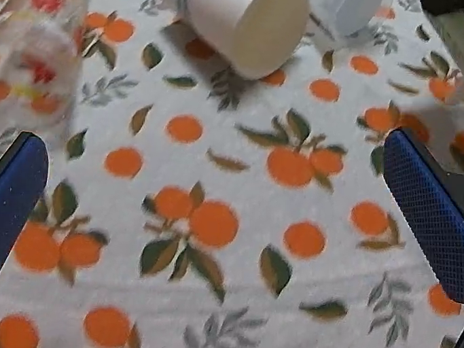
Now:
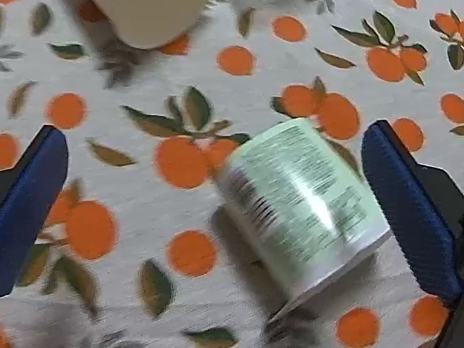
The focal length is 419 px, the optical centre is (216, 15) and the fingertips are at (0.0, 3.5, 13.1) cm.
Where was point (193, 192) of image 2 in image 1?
[301, 191]
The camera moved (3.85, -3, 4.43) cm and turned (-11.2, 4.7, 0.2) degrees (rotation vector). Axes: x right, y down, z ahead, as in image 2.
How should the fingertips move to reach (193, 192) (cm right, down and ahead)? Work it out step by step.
Same point in image 1: (301, 191)
Lens distortion: significant, but it mostly cancels in the depth
Without the rotation = (301, 191) rotated by (11.2, -4.7, -0.2) degrees = (262, 99)
Parallax in y = 99 - 192 = -93 px
Pixels from centre = 99 - 15 = 84 px
Depth = (focal length * move down - pixels from centre * move ahead) / parallax = (419 * (-3) - 84 * 4.43) / (-93) = (-1257 - 372.12) / (-93) = -1629.12 / (-93) = 17.5 cm
Right of the camera ≈ -1.0 cm
Down from the camera ≈ 7.9 cm
From the fingertips = (right, down, depth) - fingertips = (-1.0, 7.9, 17.5) - (0.0, 3.5, 13.1) = (-1.0, 4.4, 4.4) cm
Between the fingers? no
